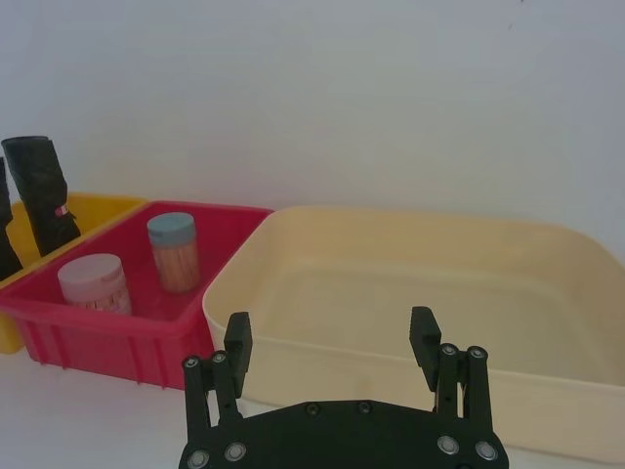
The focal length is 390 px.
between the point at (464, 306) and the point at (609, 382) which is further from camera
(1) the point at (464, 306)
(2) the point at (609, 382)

(1)

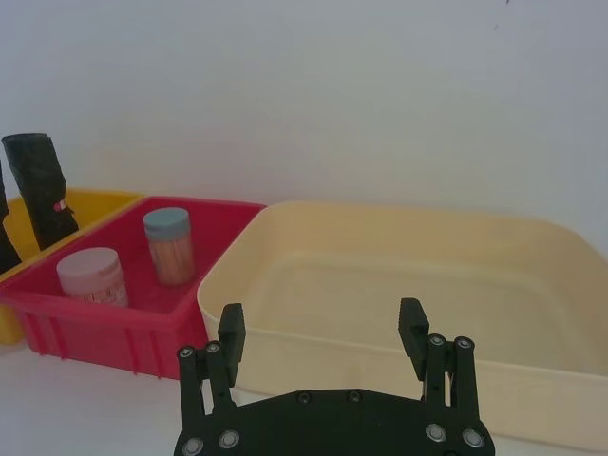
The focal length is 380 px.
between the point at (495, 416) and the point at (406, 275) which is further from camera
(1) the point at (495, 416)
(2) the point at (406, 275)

(2)

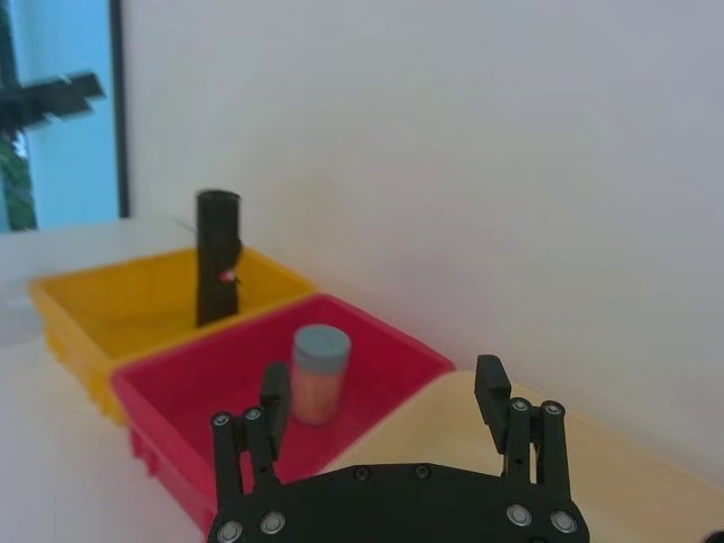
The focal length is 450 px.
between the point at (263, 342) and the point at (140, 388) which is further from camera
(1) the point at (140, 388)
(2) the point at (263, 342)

(2)

